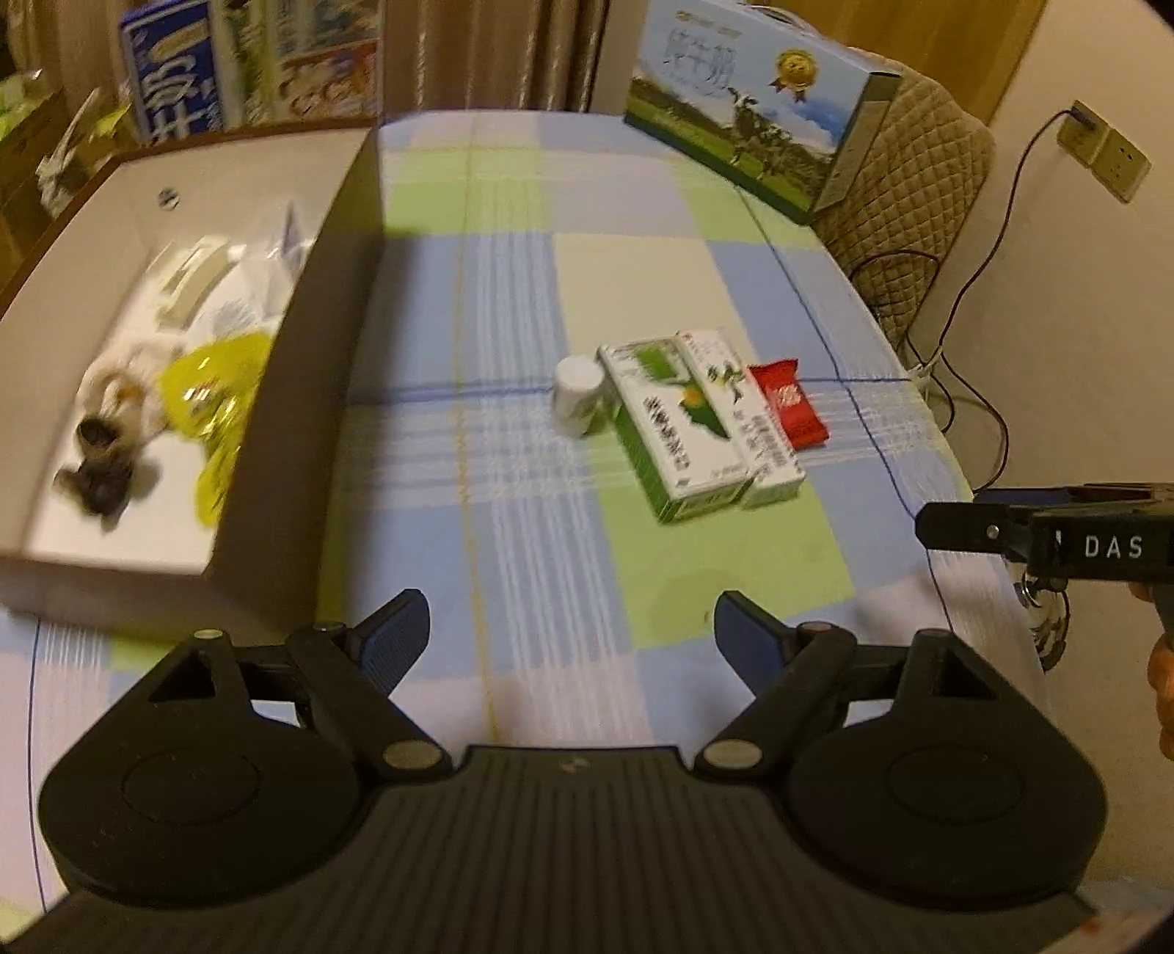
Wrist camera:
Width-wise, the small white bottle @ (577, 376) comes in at 0.026 meters.
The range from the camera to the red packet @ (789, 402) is 0.350 meters.
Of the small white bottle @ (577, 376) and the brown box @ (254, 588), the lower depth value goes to the brown box.
